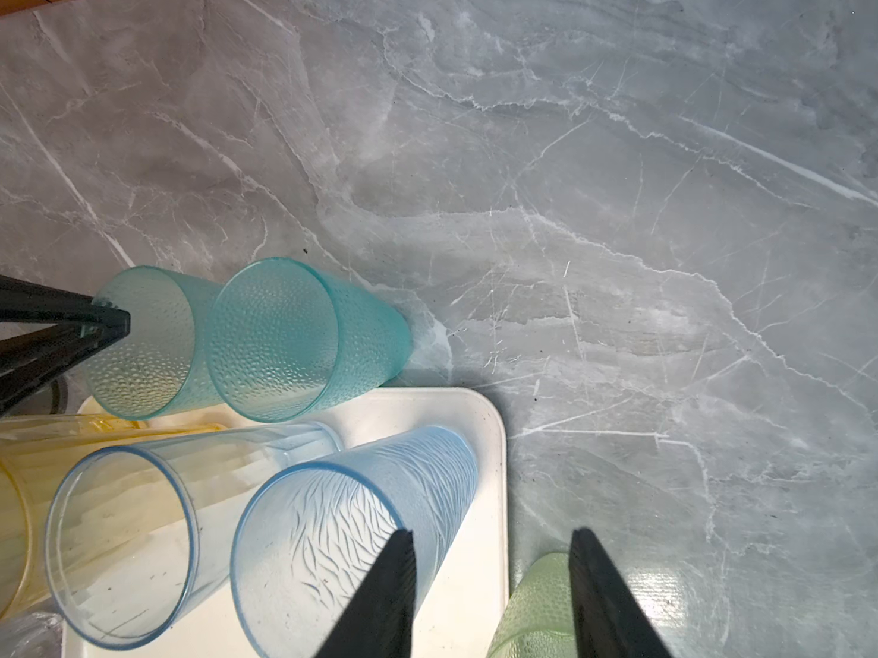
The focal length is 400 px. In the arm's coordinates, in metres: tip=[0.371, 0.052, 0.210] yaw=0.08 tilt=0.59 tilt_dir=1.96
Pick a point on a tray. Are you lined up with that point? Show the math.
Tray: pixel (201, 655)
Spot straight below the gripper: (549, 421)
Error right in the picture ≈ -0.283 m
Error up in the picture ≈ -0.184 m
Picture right, in the arm's axes = (cos(yaw), sin(yaw)) = (cos(0.08), sin(0.08)) = (0.997, 0.080)
Picture up, in the arm's axes = (-sin(yaw), cos(yaw)) = (-0.080, 0.997)
Move = error right * picture right + error up * picture up = -0.283 * (0.997, 0.080) + (-0.184) * (-0.080, 0.997) = (-0.267, -0.206) m
Goal = tip + move = (0.371, 0.052) + (-0.267, -0.206) = (0.104, -0.154) m
Distance to move = sqrt((-0.267)^2 + (-0.206)^2) = 0.337 m
Lined up (within 0.02 m)? 0.337 >= 0.02, so no
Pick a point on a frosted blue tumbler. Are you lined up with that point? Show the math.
Frosted blue tumbler: pixel (328, 346)
Spot straight below the gripper: (549, 421)
Error right in the picture ≈ -0.101 m
Error up in the picture ≈ 0.047 m
Picture right, in the arm's axes = (cos(yaw), sin(yaw)) = (cos(0.08), sin(0.08)) = (0.997, 0.080)
Picture up, in the arm's axes = (-sin(yaw), cos(yaw)) = (-0.080, 0.997)
Move = error right * picture right + error up * picture up = -0.101 * (0.997, 0.080) + 0.047 * (-0.080, 0.997) = (-0.104, 0.039) m
Goal = tip + move = (0.371, 0.052) + (-0.104, 0.039) = (0.267, 0.091) m
Distance to move = sqrt((-0.104)^2 + 0.039^2) = 0.111 m
Lined up (within 0.02 m)? 0.111 >= 0.02, so no
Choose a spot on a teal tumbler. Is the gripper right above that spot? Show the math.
Teal tumbler: pixel (169, 297)
Spot straight below the gripper: (549, 421)
Error right in the picture ≈ -0.202 m
Error up in the picture ≈ 0.073 m
Picture right, in the arm's axes = (cos(yaw), sin(yaw)) = (cos(0.08), sin(0.08)) = (0.997, 0.080)
Picture up, in the arm's axes = (-sin(yaw), cos(yaw)) = (-0.080, 0.997)
Move = error right * picture right + error up * picture up = -0.202 * (0.997, 0.080) + 0.073 * (-0.080, 0.997) = (-0.207, 0.057) m
Goal = tip + move = (0.371, 0.052) + (-0.207, 0.057) = (0.164, 0.109) m
Distance to move = sqrt((-0.207)^2 + 0.057^2) = 0.215 m
Lined up (within 0.02 m)? 0.215 >= 0.02, so no
